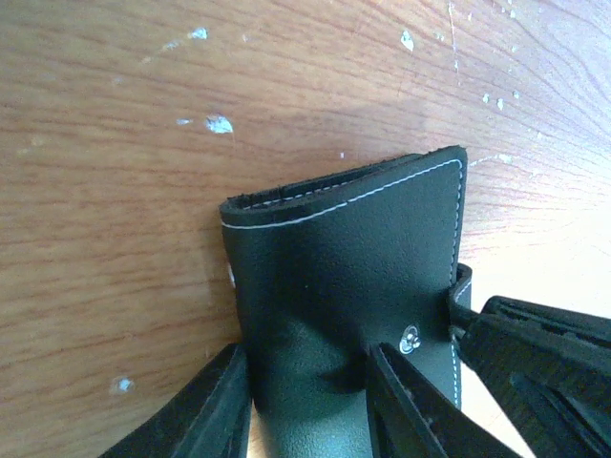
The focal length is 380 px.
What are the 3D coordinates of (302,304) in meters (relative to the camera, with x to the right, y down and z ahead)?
(0.000, 0.017, 0.084)

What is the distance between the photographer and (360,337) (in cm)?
9.6

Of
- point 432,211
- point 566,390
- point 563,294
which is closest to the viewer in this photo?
point 566,390

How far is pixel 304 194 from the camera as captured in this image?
0.09 metres

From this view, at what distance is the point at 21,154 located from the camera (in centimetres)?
6.2

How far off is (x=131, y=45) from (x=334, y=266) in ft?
0.20

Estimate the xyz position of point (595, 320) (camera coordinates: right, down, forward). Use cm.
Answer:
(6.9, 2.1, 8.7)

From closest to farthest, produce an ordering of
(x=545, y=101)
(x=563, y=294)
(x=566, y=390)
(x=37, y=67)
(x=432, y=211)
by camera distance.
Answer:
(x=37, y=67), (x=566, y=390), (x=432, y=211), (x=545, y=101), (x=563, y=294)

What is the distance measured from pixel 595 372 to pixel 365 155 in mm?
75

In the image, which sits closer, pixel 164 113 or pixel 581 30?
pixel 164 113

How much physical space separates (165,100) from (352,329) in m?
0.07

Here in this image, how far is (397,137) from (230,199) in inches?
2.43

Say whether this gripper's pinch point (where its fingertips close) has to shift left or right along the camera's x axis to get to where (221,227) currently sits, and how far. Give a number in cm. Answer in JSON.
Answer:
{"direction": "left", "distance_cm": 2.0}

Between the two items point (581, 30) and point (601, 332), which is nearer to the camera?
point (601, 332)

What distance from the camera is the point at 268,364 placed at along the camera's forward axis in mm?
86

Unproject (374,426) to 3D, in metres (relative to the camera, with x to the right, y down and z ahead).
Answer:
(0.017, 0.047, 0.090)

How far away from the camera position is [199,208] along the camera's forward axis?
0.08 m

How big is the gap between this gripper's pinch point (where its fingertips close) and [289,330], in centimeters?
1.7

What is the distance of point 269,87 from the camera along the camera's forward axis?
0.288ft

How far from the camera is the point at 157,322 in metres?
0.08

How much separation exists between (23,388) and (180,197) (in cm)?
4.6

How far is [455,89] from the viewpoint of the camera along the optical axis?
13.2 centimetres

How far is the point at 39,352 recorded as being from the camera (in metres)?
0.07

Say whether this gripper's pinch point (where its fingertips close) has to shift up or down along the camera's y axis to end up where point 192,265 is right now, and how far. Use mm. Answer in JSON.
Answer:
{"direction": "up", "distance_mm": 27}

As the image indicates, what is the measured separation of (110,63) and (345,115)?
5.9cm

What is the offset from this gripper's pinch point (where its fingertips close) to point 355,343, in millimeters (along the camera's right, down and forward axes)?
(12, -6, 0)

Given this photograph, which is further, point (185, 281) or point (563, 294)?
point (563, 294)
